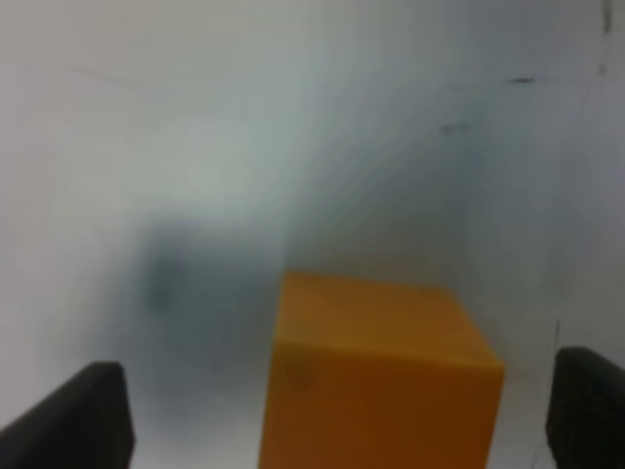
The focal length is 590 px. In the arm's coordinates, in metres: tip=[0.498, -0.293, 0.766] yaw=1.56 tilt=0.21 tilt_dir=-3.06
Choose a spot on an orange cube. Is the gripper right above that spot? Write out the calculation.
Orange cube: pixel (376, 381)
Spot straight below the gripper: (333, 389)
Offset right in the image ~ 0.006 m
Offset up in the image ~ 0.013 m
Image right, in the arm's axes = (cos(yaw), sin(yaw)) = (cos(1.56), sin(1.56)) = (0.011, 1.000)
Image up, in the arm's axes = (-sin(yaw), cos(yaw)) = (-1.000, 0.011)
Move = offset right * image right + offset up * image up = 0.006 * (0.011, 1.000) + 0.013 * (-1.000, 0.011) = (-0.013, 0.006) m
New position = tip + move = (0.498, -0.293) + (-0.013, 0.006) = (0.485, -0.287) m
Length of the move = sqrt((-0.013)**2 + 0.006**2) = 0.014 m
Lined up (within 0.02 m)? 0.014 < 0.02, so yes
